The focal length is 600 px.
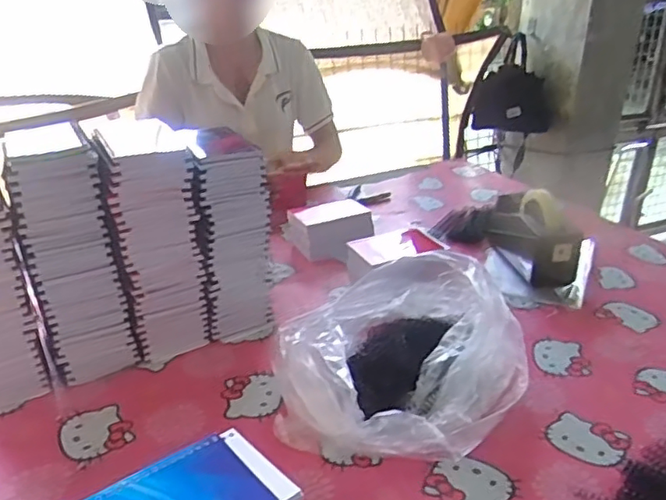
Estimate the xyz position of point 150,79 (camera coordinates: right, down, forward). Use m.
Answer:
(-0.412, -0.387, 1.363)

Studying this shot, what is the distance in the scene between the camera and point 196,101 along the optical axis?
1369 mm

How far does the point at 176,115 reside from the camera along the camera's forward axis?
1376 mm

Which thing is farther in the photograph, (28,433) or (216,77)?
(216,77)

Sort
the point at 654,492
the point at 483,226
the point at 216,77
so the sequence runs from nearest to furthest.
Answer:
the point at 654,492, the point at 483,226, the point at 216,77

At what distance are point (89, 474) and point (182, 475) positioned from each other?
272 millimetres

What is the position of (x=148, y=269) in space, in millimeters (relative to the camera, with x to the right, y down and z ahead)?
(-224, 24, 732)

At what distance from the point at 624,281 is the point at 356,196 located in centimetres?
59.0

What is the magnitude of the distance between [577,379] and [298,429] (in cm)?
36.0

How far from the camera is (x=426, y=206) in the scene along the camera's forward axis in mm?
1299

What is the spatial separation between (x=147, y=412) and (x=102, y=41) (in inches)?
52.59

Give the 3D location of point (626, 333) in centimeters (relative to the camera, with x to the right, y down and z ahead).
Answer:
(42.0, 11.9, 85.5)

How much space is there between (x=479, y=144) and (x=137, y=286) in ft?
6.468

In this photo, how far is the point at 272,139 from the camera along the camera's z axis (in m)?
1.427

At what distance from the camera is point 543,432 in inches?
26.52

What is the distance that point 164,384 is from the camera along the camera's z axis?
0.750 metres

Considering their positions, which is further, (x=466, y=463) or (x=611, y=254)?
(x=611, y=254)

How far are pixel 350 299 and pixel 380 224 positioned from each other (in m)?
0.522

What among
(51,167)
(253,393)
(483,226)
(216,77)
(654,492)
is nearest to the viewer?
(654,492)

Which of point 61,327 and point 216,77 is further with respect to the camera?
point 216,77

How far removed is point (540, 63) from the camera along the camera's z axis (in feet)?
7.272

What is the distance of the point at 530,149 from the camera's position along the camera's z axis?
7.425 feet

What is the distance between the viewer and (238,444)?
1.399ft
